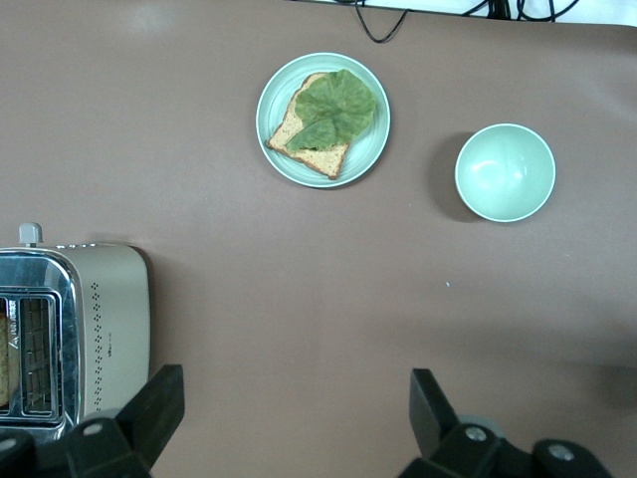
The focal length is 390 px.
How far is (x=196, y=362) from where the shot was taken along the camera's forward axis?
616 millimetres

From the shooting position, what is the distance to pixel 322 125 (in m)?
0.56

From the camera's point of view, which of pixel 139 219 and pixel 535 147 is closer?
pixel 535 147

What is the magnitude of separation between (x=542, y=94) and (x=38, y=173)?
799 millimetres

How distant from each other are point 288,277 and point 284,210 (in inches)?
4.08

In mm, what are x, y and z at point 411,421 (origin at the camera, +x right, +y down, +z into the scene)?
(35, 69, 147)

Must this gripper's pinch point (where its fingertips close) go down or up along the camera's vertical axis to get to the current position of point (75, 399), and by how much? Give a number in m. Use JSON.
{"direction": "down", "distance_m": 0.123}

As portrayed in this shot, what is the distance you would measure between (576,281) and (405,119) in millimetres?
352

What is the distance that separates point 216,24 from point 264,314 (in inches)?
18.03

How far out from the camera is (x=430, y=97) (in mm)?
578

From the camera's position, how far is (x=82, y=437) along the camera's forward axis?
0.10m

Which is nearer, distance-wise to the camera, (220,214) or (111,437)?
(111,437)

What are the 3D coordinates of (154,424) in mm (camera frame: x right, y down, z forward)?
(-54, 59, 125)

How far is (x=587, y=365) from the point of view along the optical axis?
573mm

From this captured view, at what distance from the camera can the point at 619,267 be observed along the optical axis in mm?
565

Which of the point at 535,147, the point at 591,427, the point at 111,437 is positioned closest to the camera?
the point at 111,437

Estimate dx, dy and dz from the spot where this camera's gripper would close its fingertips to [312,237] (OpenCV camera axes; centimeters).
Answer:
(-0.5, -7.1, 43.2)

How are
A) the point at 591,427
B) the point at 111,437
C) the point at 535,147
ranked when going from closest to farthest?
the point at 111,437
the point at 535,147
the point at 591,427

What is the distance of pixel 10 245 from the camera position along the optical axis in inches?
24.83

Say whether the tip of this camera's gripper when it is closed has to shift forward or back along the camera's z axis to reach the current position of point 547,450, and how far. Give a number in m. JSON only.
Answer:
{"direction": "back", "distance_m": 0.068}

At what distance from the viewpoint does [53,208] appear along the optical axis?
24.55 inches

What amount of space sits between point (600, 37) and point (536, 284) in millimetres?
371

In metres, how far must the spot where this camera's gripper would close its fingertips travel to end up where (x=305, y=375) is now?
0.46

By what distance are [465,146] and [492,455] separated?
49.9 cm

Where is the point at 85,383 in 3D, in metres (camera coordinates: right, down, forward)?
(-0.284, 0.168, 0.458)

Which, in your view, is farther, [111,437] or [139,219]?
[139,219]

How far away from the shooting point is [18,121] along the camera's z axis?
622 millimetres
